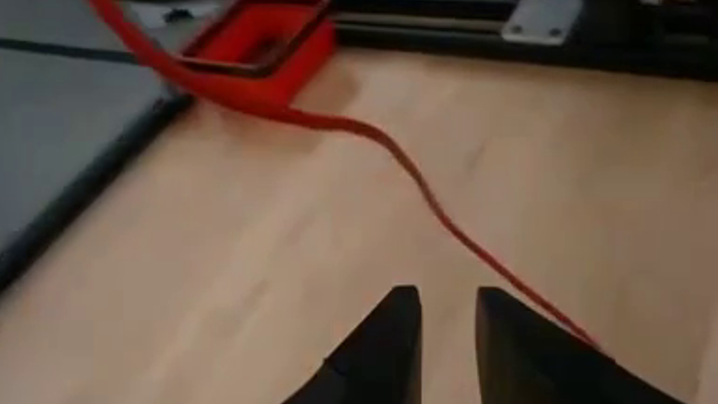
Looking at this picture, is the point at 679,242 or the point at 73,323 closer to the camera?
the point at 679,242

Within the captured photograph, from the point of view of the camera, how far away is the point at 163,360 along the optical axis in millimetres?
393

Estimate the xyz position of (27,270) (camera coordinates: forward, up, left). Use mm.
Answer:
(496, -55, 265)

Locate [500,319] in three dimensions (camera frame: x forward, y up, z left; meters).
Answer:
(0.090, -0.018, -0.021)

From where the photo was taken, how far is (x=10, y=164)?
2.209m

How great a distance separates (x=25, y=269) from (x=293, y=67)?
0.897ft

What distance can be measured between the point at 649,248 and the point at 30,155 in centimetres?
231.2

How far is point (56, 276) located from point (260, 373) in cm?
21.4

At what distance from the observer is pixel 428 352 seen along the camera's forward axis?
0.340 metres

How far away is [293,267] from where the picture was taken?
41.4cm

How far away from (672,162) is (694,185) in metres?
0.023

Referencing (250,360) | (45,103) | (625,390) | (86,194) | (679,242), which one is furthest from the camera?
(45,103)

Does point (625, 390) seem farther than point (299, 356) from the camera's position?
No

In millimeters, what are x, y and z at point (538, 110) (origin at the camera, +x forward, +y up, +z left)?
(447, 69, -135)

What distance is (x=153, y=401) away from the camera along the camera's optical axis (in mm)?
374

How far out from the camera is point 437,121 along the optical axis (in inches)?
18.57

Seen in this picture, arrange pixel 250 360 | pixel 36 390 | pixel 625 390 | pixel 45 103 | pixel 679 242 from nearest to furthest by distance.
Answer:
pixel 625 390 → pixel 679 242 → pixel 250 360 → pixel 36 390 → pixel 45 103

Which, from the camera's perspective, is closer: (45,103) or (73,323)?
(73,323)

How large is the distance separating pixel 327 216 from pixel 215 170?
13.0cm

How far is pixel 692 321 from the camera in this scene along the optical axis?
30.5 centimetres

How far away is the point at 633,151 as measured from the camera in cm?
39.3

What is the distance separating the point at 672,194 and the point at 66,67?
272.8 cm

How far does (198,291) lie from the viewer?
0.424 metres
